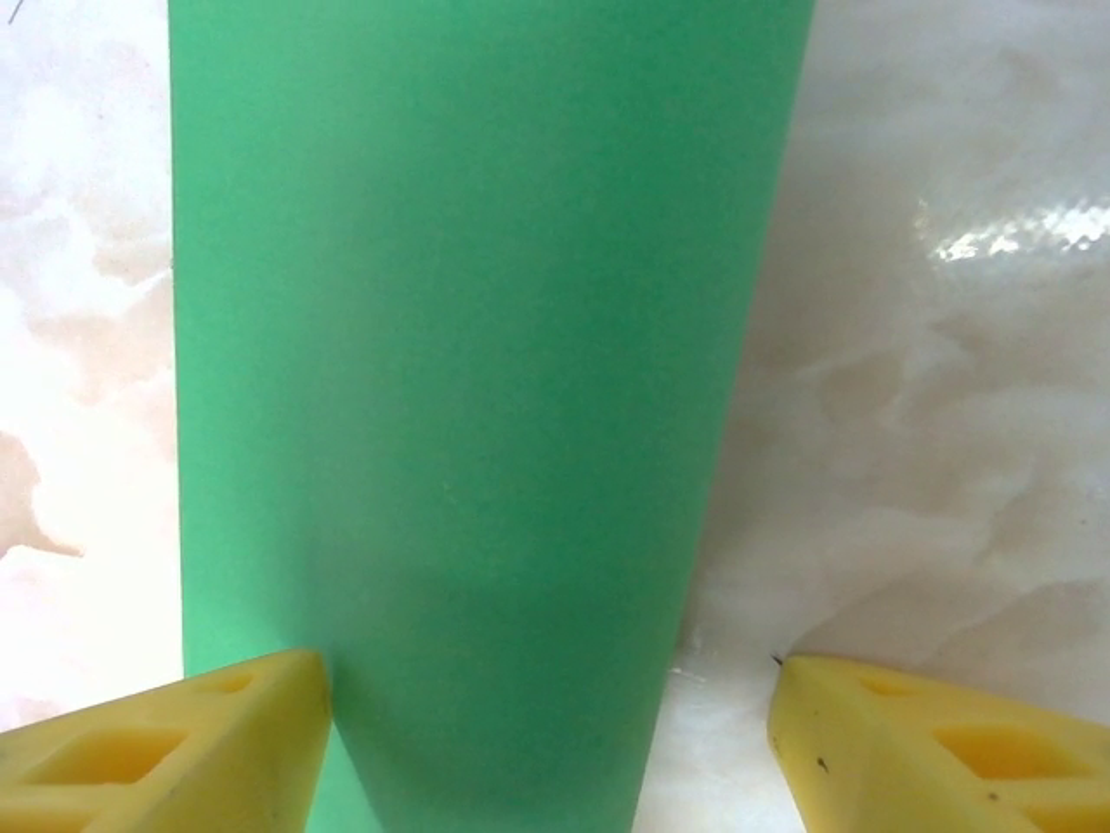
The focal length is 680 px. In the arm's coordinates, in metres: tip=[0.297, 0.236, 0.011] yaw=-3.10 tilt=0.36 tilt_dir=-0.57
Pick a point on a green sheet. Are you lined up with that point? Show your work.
Green sheet: at (486, 349)
Spot straight below the gripper: (560, 681)
Error right in the image ≈ -0.005 m
Error up in the image ≈ 0.047 m
Image right, in the arm's axes = (cos(yaw), sin(yaw)) = (cos(-3.10), sin(-3.10)) = (-0.999, -0.042)
Image up, in the arm's axes = (-sin(yaw), cos(yaw)) = (0.042, -0.999)
Move = error right * image right + error up * image up = -0.005 * (-0.999, -0.042) + 0.047 * (0.042, -0.999) = (0.007, -0.047) m
Goal = tip + move = (0.297, 0.236) + (0.007, -0.047) = (0.304, 0.189) m
Distance to move = sqrt(0.007^2 + (-0.047)^2) = 0.048 m
Lined up (within 0.02 m)? 0.048 >= 0.02, so no
